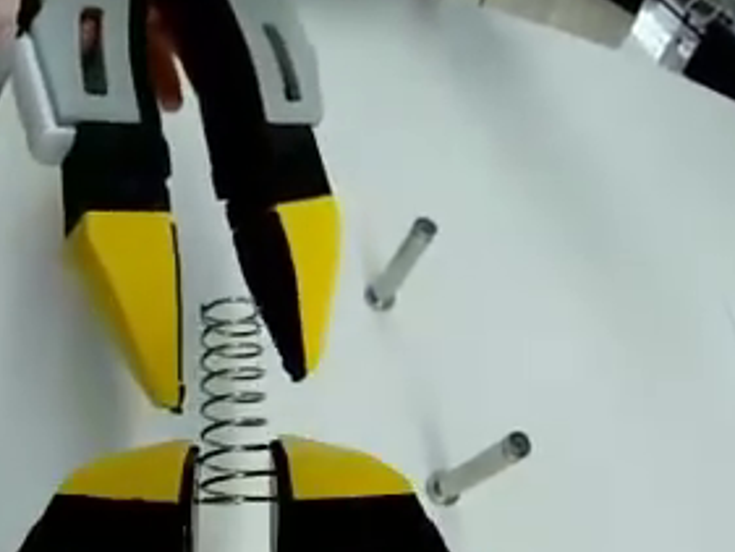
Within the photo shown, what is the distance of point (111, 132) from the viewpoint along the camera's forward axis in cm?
11.5

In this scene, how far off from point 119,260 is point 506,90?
0.48 metres

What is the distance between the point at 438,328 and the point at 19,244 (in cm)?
21.9

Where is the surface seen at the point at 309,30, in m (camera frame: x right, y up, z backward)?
(-0.044, 0.217, -0.456)

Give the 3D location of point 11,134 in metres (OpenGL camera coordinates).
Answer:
(-0.203, 0.080, -0.264)

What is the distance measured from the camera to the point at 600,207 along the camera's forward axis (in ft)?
1.45

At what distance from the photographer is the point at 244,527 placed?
19.9 cm

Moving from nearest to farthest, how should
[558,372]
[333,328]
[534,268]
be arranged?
[333,328] → [558,372] → [534,268]

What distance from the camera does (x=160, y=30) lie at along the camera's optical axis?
0.16m

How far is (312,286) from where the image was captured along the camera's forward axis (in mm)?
148

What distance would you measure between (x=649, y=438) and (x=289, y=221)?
287 mm

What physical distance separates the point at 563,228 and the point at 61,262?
338 mm

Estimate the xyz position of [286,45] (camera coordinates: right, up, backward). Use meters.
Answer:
(-0.022, 0.067, -0.152)

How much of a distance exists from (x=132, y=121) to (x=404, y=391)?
0.19 metres

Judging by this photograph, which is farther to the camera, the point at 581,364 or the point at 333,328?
the point at 581,364

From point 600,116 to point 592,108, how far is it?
0.55 inches

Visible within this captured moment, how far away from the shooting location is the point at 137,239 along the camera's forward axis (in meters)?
0.12

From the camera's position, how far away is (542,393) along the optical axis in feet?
0.98

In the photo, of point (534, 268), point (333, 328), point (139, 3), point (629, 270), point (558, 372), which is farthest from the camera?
point (629, 270)

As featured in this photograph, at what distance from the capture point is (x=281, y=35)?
0.15 m

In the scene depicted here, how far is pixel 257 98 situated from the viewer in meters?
0.14

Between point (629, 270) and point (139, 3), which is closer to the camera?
point (139, 3)

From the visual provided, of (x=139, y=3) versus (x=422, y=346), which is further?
(x=422, y=346)
